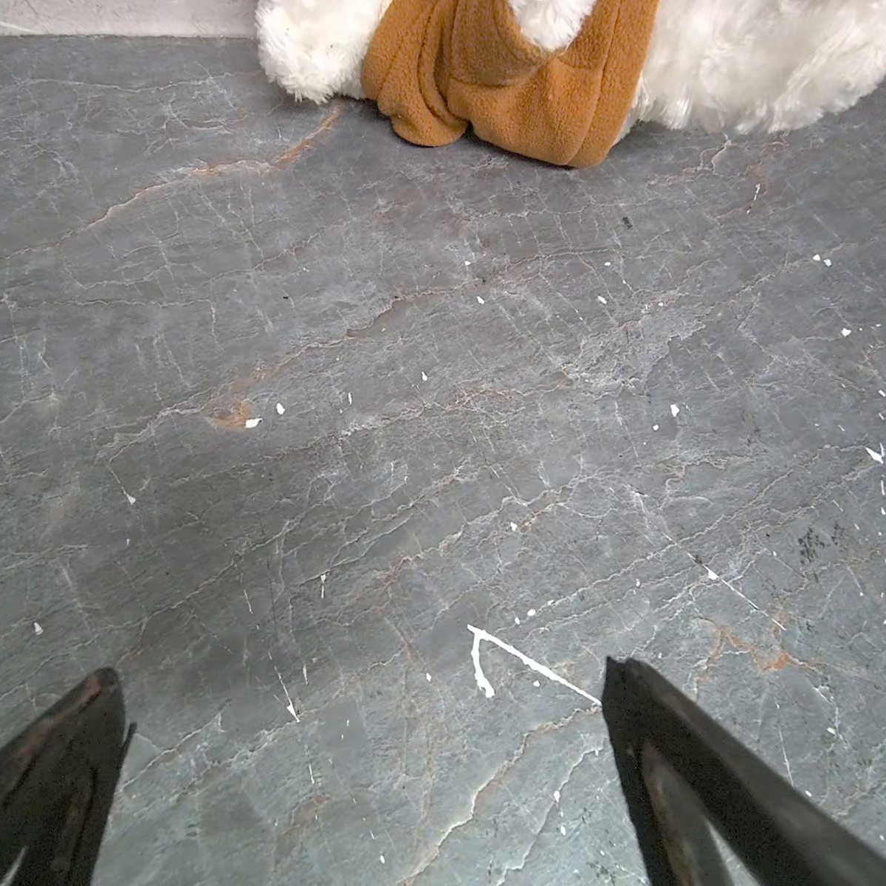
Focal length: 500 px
The teddy bear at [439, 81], relative to the gripper: left side or right side? Answer in JSON.

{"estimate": "right"}

In the hand cam, gripper up or down to aim squarely at the teddy bear? Answer in JSON.

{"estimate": "up"}

Tell me how much farther the gripper must advance to line up with the teddy bear. Measure in cm. Answer in JSON.

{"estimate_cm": 26.5}

